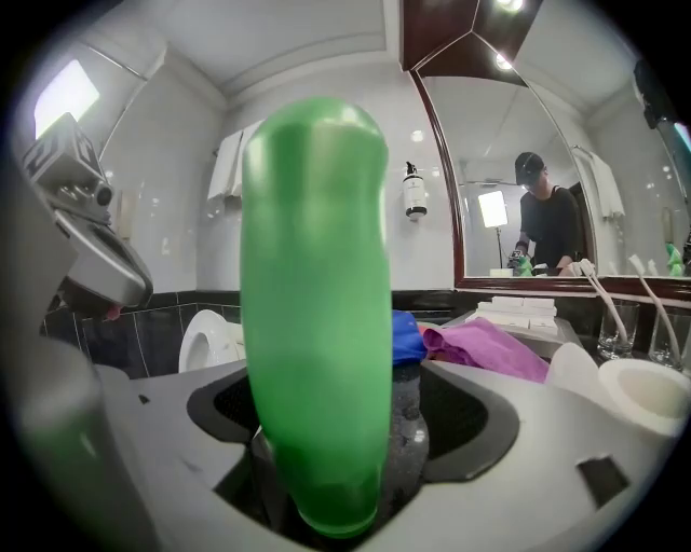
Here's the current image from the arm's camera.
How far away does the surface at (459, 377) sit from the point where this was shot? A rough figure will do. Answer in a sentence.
The camera is 66 mm from the surface at (459, 377).
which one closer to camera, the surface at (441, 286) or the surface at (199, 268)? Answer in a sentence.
The surface at (441, 286) is in front.
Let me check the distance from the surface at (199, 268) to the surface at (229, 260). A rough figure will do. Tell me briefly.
Estimated: 262 mm.
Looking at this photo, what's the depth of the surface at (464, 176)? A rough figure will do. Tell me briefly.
402 mm or so.
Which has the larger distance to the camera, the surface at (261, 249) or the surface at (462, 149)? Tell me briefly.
Probably the surface at (462, 149).
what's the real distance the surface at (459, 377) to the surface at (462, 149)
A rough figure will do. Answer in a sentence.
That's roughly 679 mm.
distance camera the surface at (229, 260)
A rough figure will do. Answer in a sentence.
It's roughly 620 mm from the lens.
